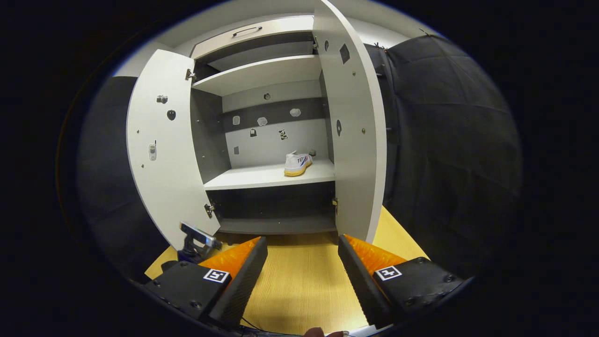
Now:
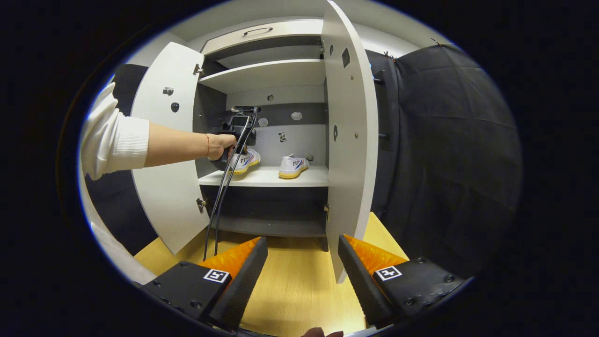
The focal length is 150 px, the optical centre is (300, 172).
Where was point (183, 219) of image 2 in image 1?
[192, 225]
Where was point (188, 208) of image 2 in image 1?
[196, 214]
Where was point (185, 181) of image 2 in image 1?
[190, 188]
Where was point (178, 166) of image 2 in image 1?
[181, 173]
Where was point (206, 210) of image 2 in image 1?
[215, 215]
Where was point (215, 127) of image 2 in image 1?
[214, 131]
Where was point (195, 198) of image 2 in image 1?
[202, 204]
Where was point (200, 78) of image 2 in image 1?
[193, 83]
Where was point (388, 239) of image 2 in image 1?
[397, 228]
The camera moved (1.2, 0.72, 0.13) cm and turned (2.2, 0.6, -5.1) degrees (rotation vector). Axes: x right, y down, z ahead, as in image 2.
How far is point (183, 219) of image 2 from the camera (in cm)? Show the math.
Same point in image 1: (192, 225)
Lens distortion: too large to triangulate
Depth ≈ 34.7 cm
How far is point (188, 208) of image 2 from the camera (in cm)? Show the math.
Same point in image 1: (196, 214)
Lens distortion: too large to triangulate
Depth ≈ 38.3 cm
